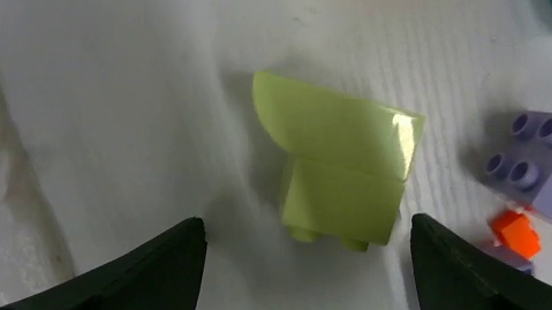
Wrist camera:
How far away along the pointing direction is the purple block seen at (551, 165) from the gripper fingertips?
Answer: Around 0.006 meters
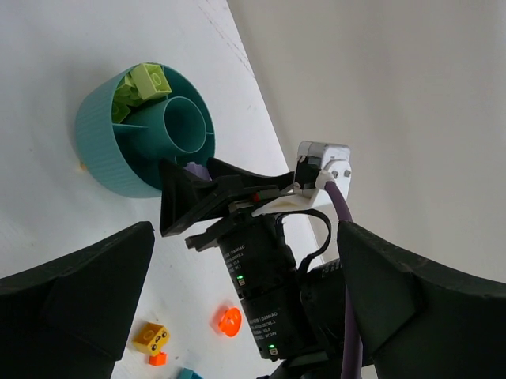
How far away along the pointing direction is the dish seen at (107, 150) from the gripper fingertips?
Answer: Around 0.142 meters
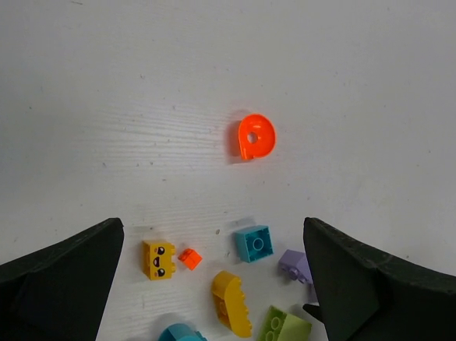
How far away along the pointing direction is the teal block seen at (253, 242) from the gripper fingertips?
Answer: Around 0.082 meters
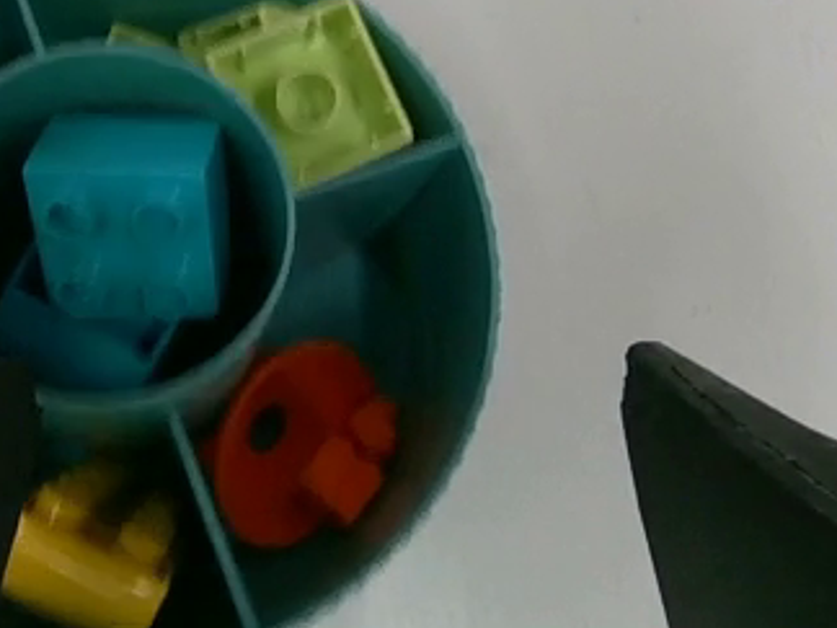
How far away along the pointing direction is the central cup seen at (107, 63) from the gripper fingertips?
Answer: Around 0.058 meters
